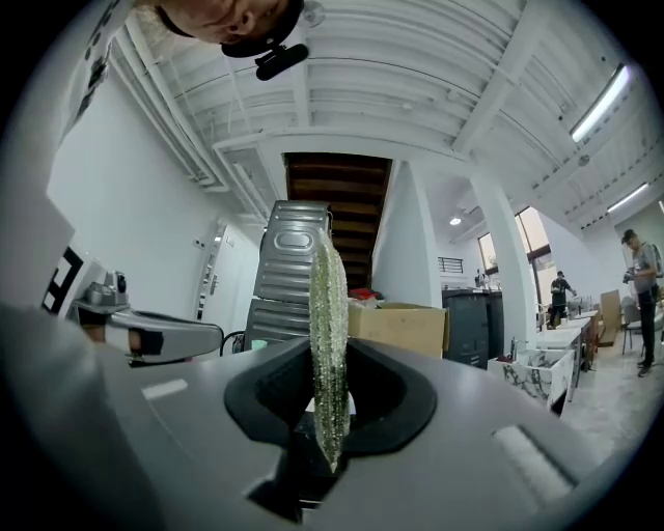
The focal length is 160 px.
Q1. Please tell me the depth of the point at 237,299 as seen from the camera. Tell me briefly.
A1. That's 285 cm.

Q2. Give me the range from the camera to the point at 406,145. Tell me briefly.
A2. It's roughly 125 cm from the lens.

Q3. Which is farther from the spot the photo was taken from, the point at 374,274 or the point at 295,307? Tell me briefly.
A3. My answer is the point at 374,274.

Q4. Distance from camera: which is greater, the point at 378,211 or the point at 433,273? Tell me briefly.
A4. The farther one is the point at 378,211.

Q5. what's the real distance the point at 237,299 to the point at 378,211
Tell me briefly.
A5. approx 308 cm

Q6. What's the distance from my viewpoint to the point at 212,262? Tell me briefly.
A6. Depth: 212 cm.

